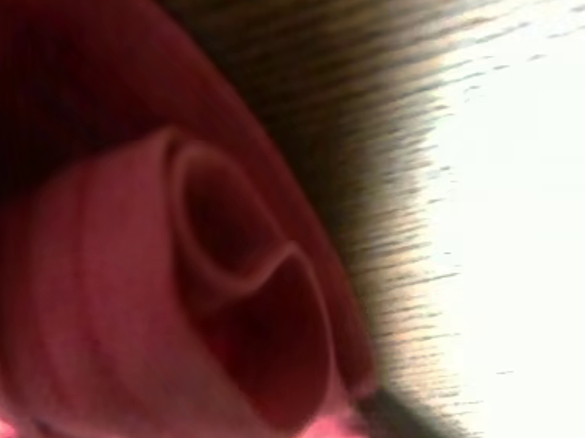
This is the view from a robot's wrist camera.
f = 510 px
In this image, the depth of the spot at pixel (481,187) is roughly 7.0 centimetres.
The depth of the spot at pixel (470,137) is 6.6 centimetres.
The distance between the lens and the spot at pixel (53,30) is 5.2 centimetres.
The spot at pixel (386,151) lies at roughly 6.7 centimetres from the camera.
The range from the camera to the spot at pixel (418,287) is 8.1 centimetres.
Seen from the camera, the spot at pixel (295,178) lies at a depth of 6.8 centimetres.
